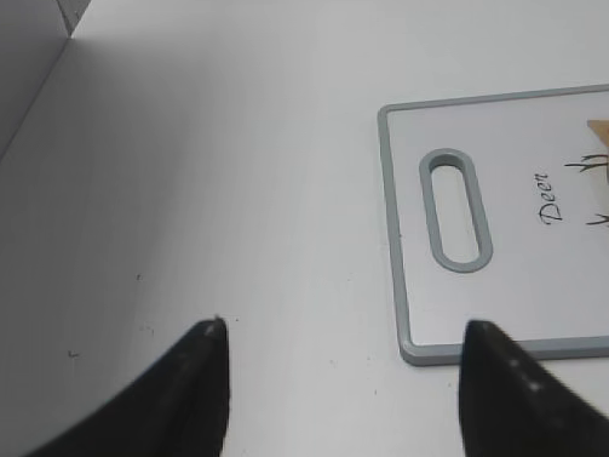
Input: Distance of the surface at x=530, y=376 relative to the surface at x=233, y=364? Reply in plain English.
Output: approx 29.6 cm
Input: What's the distance to the surface at x=79, y=67 from the camera position? Reply in plain English.
Output: 58.4 cm.
Input: how far is it the surface at x=366, y=344 to the surface at x=79, y=67
Reply in plain English.
Output: Around 40.6 cm.
